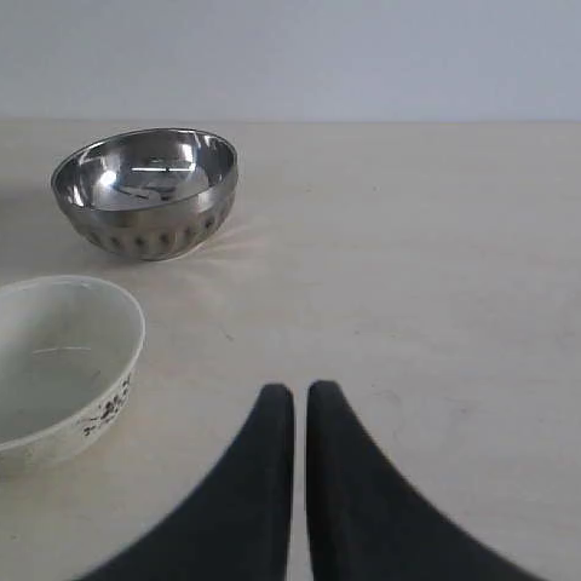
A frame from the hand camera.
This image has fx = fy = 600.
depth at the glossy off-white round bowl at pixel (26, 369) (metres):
0.36
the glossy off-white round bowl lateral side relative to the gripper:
left
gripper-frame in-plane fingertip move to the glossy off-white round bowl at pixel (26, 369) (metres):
left by 0.16, then down by 0.11
